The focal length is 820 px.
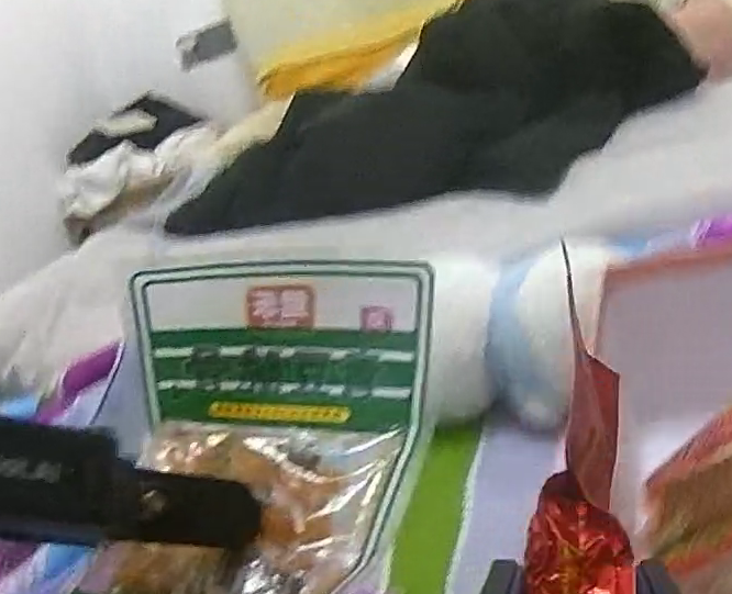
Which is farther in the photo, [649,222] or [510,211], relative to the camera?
[510,211]

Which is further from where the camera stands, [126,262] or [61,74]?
[61,74]

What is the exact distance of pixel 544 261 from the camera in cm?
54.9

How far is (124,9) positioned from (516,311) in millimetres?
2044

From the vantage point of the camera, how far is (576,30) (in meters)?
0.97

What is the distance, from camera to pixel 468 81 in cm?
102.9

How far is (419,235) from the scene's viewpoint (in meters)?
0.83

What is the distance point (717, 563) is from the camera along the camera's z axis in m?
0.30

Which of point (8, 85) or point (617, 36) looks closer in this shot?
point (617, 36)

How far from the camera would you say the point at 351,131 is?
948 mm

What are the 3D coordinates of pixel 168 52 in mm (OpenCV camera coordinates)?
(-591, -699, 2242)

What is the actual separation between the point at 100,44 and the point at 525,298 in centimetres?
208.9

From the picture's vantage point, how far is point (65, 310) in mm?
968

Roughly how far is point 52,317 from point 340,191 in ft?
1.28

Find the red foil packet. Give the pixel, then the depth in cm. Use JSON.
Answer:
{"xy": [577, 573], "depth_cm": 12.3}

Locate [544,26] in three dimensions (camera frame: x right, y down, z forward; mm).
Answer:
(216, -355, 1005)

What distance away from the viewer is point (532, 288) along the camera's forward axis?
537 mm

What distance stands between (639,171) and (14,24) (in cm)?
174.1
